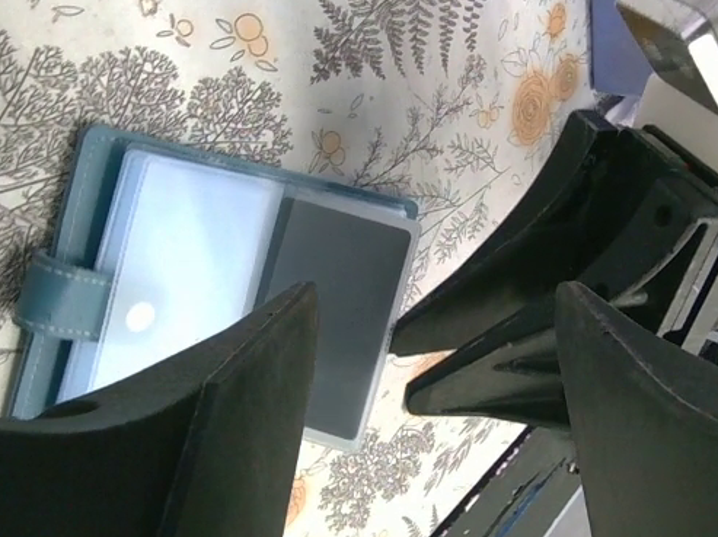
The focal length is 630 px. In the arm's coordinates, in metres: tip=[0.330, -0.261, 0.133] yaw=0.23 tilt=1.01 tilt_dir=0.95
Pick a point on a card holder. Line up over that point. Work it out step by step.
Card holder: pixel (328, 219)
Spot straight below the gripper: (193, 201)
Error right in the picture ~ 0.048 m
Error up in the picture ~ -0.014 m
Picture right, in the arm's axes = (cos(yaw), sin(yaw)) = (cos(0.23), sin(0.23)) = (0.974, 0.228)
Picture up, in the arm's axes = (-sin(yaw), cos(yaw)) = (-0.228, 0.974)
Move = error right * picture right + error up * picture up = 0.048 * (0.974, 0.228) + (-0.014) * (-0.228, 0.974) = (0.050, -0.003) m
Goal = tip + move = (0.330, -0.261) + (0.050, -0.003) = (0.380, -0.264) m
Distance to move = sqrt(0.050**2 + (-0.003)**2) = 0.050 m
Lined up before moving (within 0.02 m)? 0.050 >= 0.02, so no
